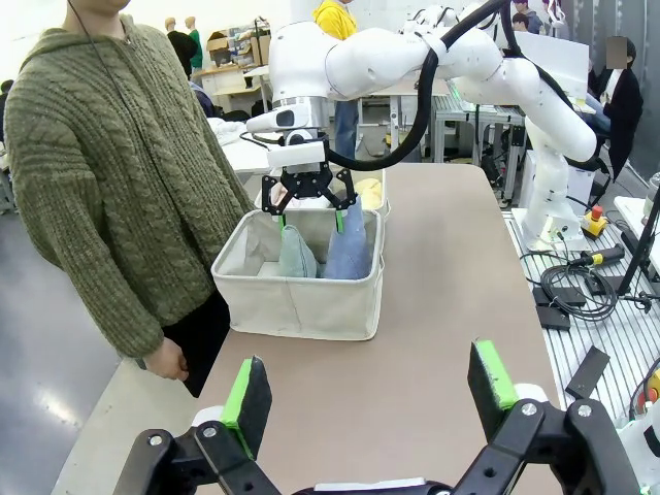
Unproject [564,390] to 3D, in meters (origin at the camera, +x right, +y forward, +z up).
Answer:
(0.503, 0.648, -0.293)

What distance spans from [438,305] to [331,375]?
0.829ft

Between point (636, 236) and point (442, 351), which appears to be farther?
point (636, 236)

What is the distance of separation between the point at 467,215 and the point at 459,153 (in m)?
2.420

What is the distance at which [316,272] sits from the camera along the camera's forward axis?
2.613ft

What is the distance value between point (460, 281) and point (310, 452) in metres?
0.457

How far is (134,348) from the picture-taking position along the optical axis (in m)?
0.532

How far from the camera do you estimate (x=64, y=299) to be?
218.5 centimetres

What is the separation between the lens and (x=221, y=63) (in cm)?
418.6

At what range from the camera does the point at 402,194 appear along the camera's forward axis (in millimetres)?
1050

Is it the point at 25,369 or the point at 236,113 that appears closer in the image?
the point at 25,369

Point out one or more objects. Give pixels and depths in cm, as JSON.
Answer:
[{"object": "green knitted sweater", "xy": [104, 155], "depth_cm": 49.5}]

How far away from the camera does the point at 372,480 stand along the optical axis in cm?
44.6

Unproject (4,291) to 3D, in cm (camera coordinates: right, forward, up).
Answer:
(-273.6, 229.7, -32.8)

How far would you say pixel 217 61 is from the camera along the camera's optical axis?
4.188 meters

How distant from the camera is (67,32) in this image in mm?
421

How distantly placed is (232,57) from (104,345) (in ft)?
12.366

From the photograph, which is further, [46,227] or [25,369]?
[25,369]
